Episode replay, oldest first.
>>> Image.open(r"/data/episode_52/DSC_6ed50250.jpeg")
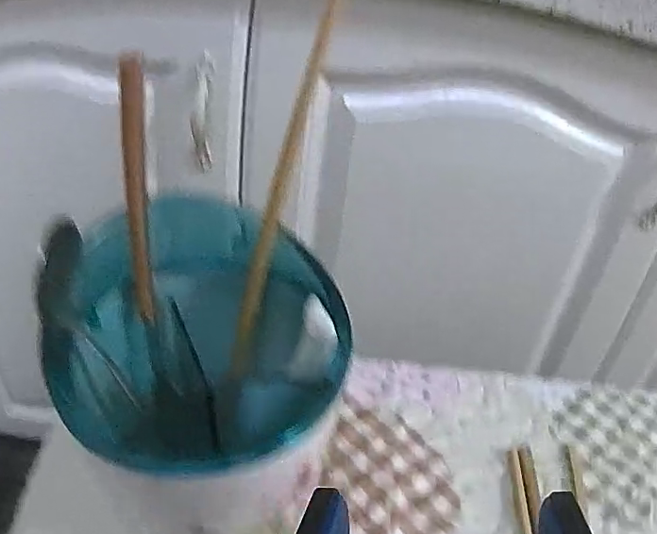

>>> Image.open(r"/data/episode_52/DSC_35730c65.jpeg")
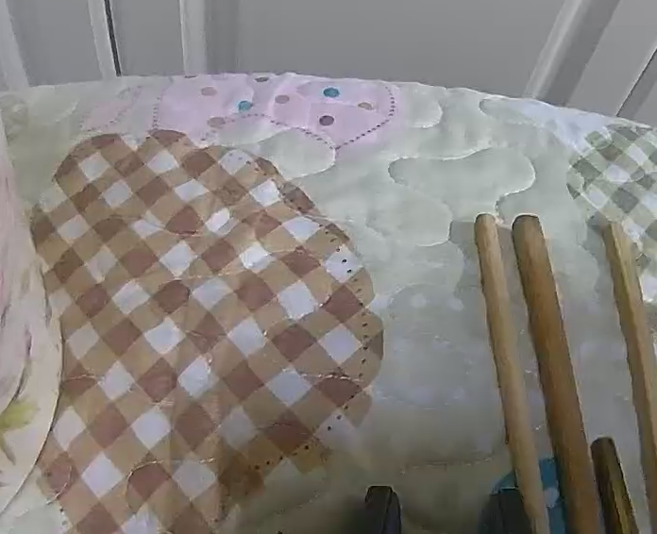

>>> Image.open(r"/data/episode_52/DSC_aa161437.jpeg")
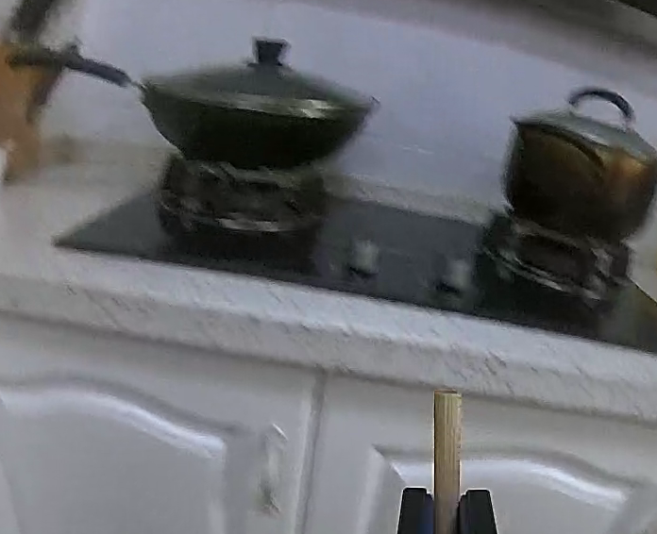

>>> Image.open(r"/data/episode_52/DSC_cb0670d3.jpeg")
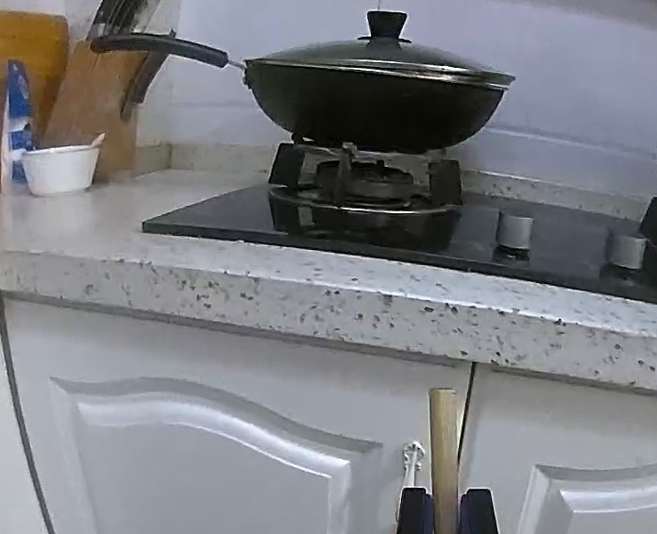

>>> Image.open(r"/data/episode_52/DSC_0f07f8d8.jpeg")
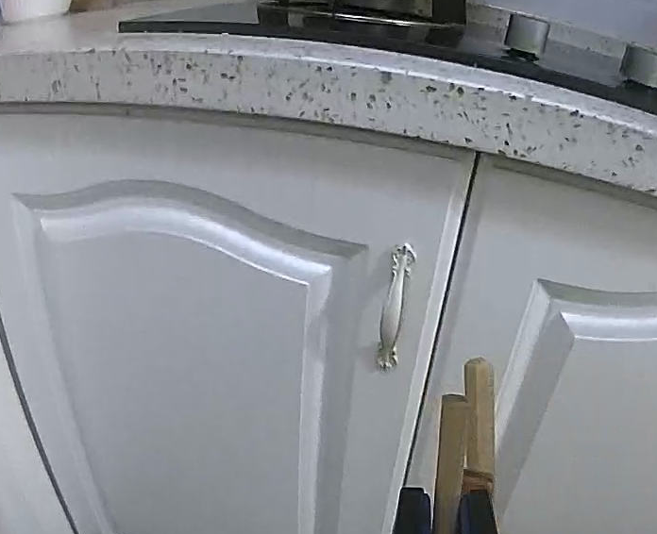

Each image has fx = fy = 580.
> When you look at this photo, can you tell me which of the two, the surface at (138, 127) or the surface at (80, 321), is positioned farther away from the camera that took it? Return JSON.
{"estimate": "surface at (80, 321)"}
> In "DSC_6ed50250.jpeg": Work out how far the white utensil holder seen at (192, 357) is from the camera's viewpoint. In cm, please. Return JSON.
{"estimate_cm": 26.0}
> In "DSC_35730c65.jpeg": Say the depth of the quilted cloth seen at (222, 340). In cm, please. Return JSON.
{"estimate_cm": 14.3}
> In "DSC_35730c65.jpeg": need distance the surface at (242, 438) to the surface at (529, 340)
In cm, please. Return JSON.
{"estimate_cm": 7.7}
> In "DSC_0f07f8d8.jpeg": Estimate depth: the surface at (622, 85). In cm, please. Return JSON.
{"estimate_cm": 40.7}
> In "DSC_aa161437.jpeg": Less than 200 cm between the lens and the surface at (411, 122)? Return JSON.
{"estimate": true}
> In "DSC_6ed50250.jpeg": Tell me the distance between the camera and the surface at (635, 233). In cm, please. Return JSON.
{"estimate_cm": 55.8}
